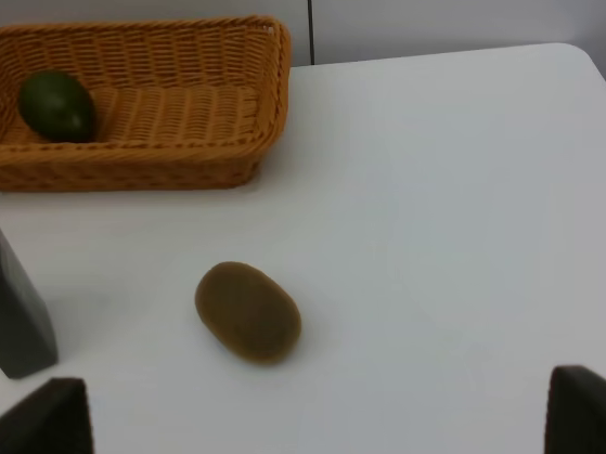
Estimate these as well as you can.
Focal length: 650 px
Operator: Can you tell how far the point at (497, 232) is from the camera?
Robot: Approximately 51.3 centimetres.
Operator: Depth to the point at (373, 4), please.
Robot: Approximately 68.9 centimetres.
Operator: i need the depth for the point at (145, 411)
Robot: Approximately 41.9 centimetres.
Operator: I want to know how far the point at (539, 206) is from the camera.
Robot: Approximately 53.0 centimetres.
Operator: Distance between the point at (383, 164) and the point at (497, 232) please
Robot: Approximately 12.0 centimetres.
Operator: how far away is the point at (331, 318) from the camera in this shot
Robot: Approximately 46.3 centimetres.
Operator: What's the depth of the point at (275, 90) in this frame?
Robot: Approximately 55.5 centimetres.
